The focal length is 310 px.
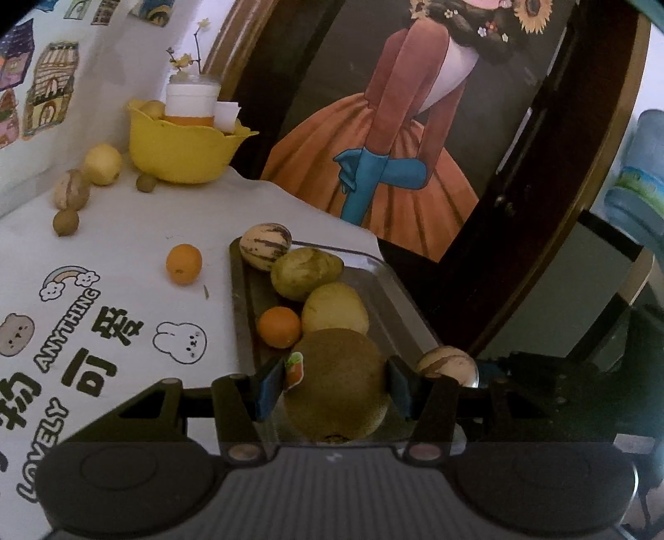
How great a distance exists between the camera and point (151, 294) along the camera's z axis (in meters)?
0.22

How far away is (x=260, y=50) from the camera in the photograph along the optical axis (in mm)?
569

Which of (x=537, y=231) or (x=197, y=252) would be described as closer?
(x=197, y=252)

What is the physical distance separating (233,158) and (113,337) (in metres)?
0.69

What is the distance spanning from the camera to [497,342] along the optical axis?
2.584 feet

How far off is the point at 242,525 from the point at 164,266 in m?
0.27

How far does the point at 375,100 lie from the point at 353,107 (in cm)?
6.0

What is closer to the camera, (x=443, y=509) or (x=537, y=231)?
(x=443, y=509)

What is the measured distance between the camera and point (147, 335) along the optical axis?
18.8 centimetres

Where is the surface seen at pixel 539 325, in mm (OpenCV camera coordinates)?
(531, 96, 665)

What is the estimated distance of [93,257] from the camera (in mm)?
213

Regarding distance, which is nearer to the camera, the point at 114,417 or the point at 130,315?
the point at 114,417

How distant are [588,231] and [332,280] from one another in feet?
2.33

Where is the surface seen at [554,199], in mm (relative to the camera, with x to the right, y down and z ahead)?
(612, -249, 669)

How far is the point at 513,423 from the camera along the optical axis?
65 mm

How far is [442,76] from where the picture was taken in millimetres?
629

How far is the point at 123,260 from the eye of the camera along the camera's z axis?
0.23 meters

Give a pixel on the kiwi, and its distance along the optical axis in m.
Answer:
(336, 395), 0.133 m
